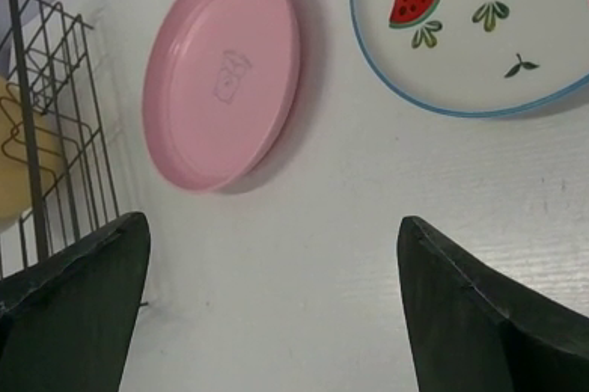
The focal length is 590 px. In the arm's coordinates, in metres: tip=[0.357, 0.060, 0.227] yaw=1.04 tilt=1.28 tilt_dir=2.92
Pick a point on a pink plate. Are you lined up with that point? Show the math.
Pink plate: pixel (225, 59)
Going straight down, the gripper lands at: (583, 274)
Error right in the image ≈ -0.270 m
Error up in the image ≈ 0.195 m
Image right, in the arm's axes = (cos(yaw), sin(yaw)) = (cos(1.04), sin(1.04)) = (0.506, 0.862)
Image up, in the arm's axes = (-sin(yaw), cos(yaw)) = (-0.862, 0.506)
Move = error right × image right + error up × image up = -0.270 × (0.506, 0.862) + 0.195 × (-0.862, 0.506) = (-0.305, -0.134) m
Target = tip + move = (0.357, 0.060) + (-0.305, -0.134) = (0.052, -0.074) m
Length of the move = √((-0.305)² + (-0.134)²) = 0.333 m
Lined up (within 0.02 m)? 0.333 ≥ 0.02, so no
